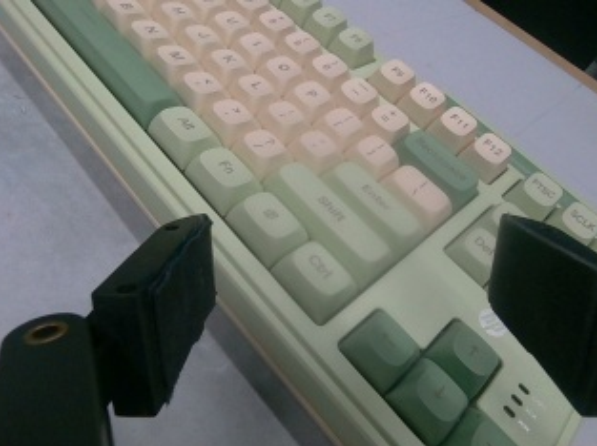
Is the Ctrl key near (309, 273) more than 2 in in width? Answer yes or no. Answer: No.
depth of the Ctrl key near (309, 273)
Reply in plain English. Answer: It's roughly 4.9 in from the lens.
